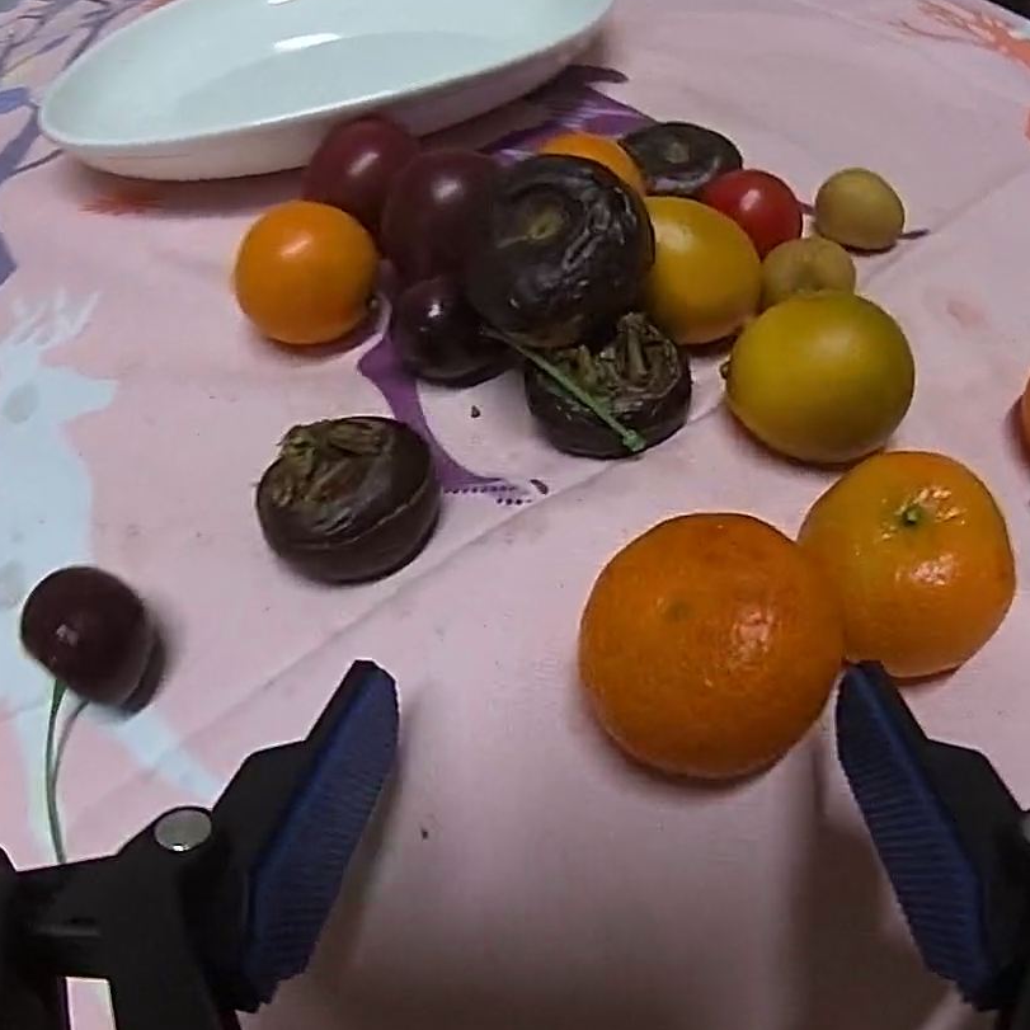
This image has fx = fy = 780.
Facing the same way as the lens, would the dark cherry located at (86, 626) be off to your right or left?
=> left
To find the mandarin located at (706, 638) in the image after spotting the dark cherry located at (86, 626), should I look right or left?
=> right
